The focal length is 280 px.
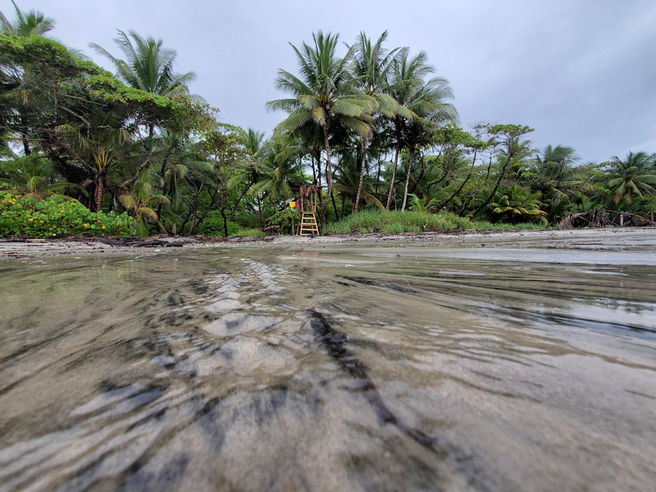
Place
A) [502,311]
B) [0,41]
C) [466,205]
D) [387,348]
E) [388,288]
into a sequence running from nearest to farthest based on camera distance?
1. [387,348]
2. [502,311]
3. [388,288]
4. [0,41]
5. [466,205]

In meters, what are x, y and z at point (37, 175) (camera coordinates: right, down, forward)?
(-13.96, -3.38, 13.30)

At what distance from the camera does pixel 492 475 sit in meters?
0.35

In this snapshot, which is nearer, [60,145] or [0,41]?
[0,41]

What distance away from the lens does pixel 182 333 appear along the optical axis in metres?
0.92

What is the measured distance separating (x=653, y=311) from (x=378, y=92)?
16.0m

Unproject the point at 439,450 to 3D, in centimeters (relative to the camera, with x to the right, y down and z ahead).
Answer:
(16, 29, 39)

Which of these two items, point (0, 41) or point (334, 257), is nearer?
point (334, 257)

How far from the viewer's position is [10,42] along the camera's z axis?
27.6 feet

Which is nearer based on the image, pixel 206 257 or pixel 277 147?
pixel 206 257

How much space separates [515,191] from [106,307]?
836 inches

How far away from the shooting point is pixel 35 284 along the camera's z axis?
191 centimetres

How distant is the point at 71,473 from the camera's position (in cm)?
38

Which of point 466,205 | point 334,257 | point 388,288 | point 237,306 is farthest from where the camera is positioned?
point 466,205

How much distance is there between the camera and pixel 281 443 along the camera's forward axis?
422 millimetres

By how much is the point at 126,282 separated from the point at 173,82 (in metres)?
16.3

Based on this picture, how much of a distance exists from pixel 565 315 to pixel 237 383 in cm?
106

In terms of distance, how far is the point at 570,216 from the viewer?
1181 centimetres

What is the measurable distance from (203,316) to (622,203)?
1240 inches

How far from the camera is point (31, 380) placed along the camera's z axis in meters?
0.64

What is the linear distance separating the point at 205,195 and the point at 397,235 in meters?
16.5

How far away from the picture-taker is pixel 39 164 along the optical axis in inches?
543

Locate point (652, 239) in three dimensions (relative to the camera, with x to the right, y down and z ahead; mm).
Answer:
(5336, -103, 4559)
